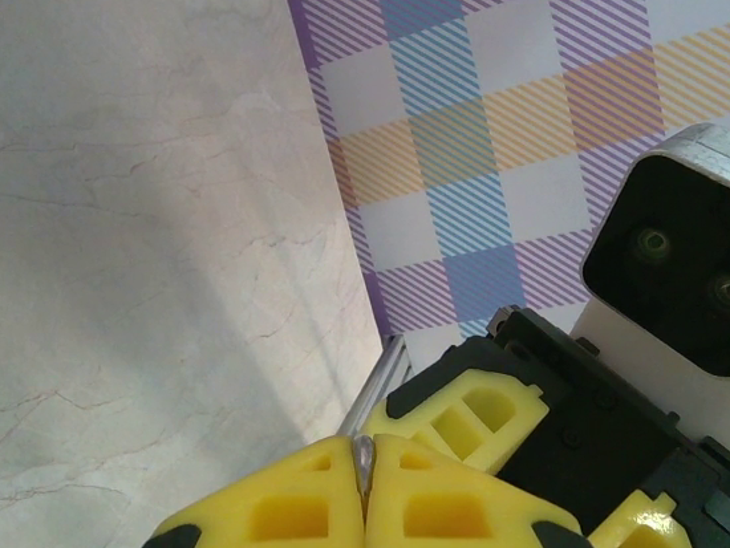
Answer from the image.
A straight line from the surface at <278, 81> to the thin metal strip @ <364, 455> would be forty-four centimetres long.
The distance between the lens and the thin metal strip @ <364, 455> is eight centimetres.
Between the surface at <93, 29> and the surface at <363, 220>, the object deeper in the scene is the surface at <363, 220>.
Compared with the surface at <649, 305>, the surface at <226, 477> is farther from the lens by eighteen centimetres.
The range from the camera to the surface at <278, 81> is forty-seven centimetres.
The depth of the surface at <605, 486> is thirteen centimetres.
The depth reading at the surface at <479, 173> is sixty-one centimetres.
